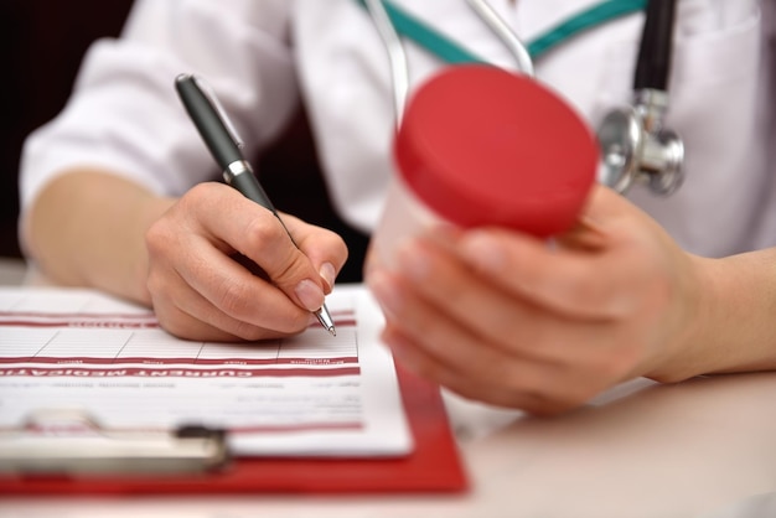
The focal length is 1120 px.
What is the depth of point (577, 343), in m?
0.353
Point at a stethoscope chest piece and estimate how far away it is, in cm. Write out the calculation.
Location: (640, 148)
Edge pixels: (627, 108), (655, 192)
Size in pixels = √((655 − 627)² + (192 − 108)²) = 89 px
Real size ≈ 4.0 cm
Depth = focal length × real size / size in pixels = 1120 × 4.0 / 89 = 50.3 cm
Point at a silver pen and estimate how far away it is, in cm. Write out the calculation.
Location: (229, 154)
Edge pixels: (182, 74), (336, 332)
Size in pixels = √((336 − 182)² + (332 − 74)²) = 300 px
Real size ≈ 12.8 cm
Depth = focal length × real size / size in pixels = 1120 × 12.8 / 300 = 47.8 cm
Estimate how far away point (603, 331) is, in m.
0.354
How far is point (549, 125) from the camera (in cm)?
35.4
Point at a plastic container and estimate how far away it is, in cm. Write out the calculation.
Location: (486, 159)
Edge pixels: (392, 179), (593, 134)
Size in pixels = √((593 − 392)² + (179 − 134)²) = 206 px
Real size ≈ 6.3 cm
Depth = focal length × real size / size in pixels = 1120 × 6.3 / 206 = 34.3 cm
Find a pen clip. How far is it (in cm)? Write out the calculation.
Location: (218, 109)
Edge pixels: (196, 74), (242, 148)
Size in pixels = √((242 − 196)² + (148 − 74)²) = 87 px
Real size ≈ 3.8 cm
Depth = focal length × real size / size in pixels = 1120 × 3.8 / 87 = 48.9 cm
